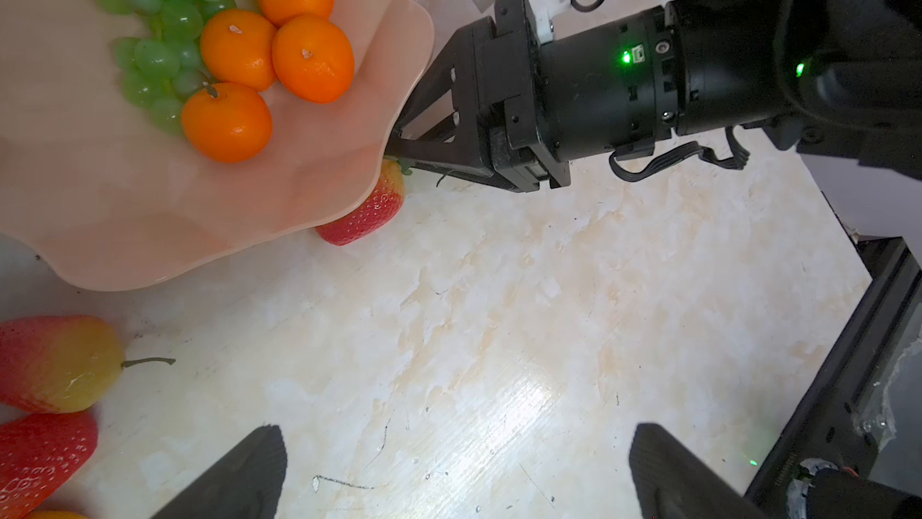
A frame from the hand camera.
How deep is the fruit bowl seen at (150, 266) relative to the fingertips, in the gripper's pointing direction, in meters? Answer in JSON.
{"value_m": 0.064}
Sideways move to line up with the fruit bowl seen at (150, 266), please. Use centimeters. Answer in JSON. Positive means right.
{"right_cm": -12.0}
